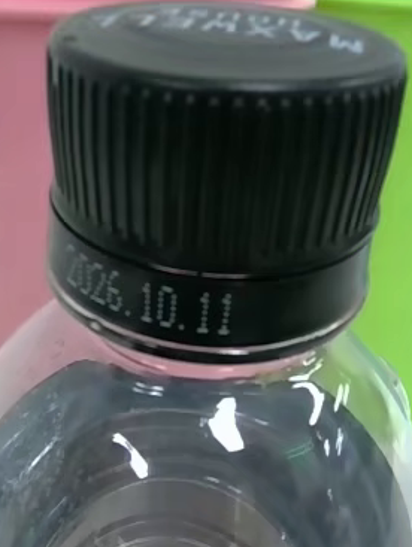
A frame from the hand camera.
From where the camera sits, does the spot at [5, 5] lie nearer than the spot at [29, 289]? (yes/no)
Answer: Yes.
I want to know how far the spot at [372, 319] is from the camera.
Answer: 295 millimetres.
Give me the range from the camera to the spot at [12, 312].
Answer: 215 millimetres.
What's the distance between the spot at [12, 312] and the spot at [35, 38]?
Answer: 98 millimetres.
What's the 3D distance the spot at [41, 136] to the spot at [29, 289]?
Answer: 57 millimetres.
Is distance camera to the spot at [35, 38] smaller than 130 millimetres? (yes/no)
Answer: No.
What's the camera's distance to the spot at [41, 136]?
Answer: 178 millimetres.
